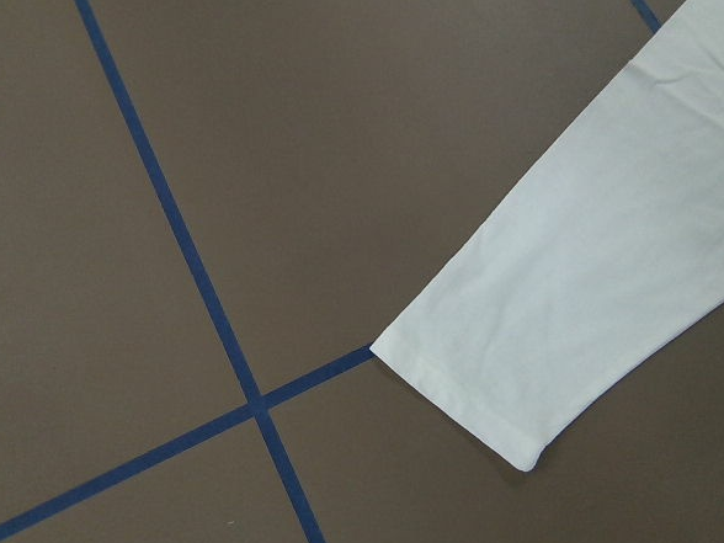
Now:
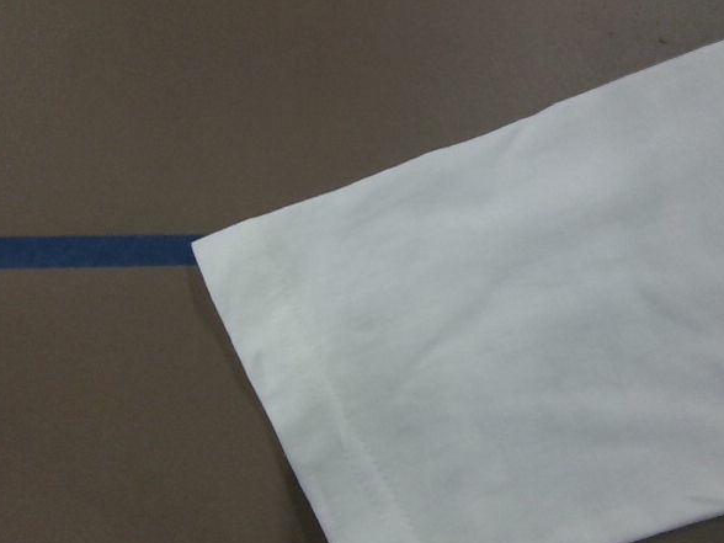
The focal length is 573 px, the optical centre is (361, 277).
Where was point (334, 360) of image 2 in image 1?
[450, 370]
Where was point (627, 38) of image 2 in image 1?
[513, 161]
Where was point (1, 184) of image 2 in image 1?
[282, 359]
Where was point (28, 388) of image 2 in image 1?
[337, 435]
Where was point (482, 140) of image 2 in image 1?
[468, 245]
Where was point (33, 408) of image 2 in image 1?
[343, 441]
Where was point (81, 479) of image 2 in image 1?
[376, 460]
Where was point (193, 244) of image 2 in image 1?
[370, 348]
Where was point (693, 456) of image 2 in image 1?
[618, 343]
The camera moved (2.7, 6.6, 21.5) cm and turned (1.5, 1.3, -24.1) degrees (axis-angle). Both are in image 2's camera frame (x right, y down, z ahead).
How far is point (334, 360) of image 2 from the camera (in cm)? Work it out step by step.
Same point in image 1: (450, 370)
Lens distortion: small
Corrected for the turn = (450, 370) rotated by (-1.5, -1.3, 24.1) degrees = (389, 410)
Disparity in x = 389 - 334 = 55 px
Pixels from centre = 389 - 361 = 28 px
Depth = (focal length * move right - pixels from centre * move ahead) / disparity = (573 * 2.7 - 28 * 21.5) / 55 = (1547.1 - 602) / 55 = 945.1 / 55 = 17.2 cm
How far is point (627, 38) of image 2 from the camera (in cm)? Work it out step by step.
Same point in image 1: (513, 161)
Lens distortion: small
Corrected for the turn = (513, 161) rotated by (-1.5, -1.3, 24.1) degrees = (530, 245)
Disparity in y = 245 - 38 = 207 px
Pixels from centre = 245 - 277 = -32 px
Depth = (focal length * move down - pixels from centre * move ahead) / disparity = (573 * 6.6 - (-32) * 21.5) / 207 = (3781.8 - (-688)) / 207 = 4469.8 / 207 = 21.6 cm
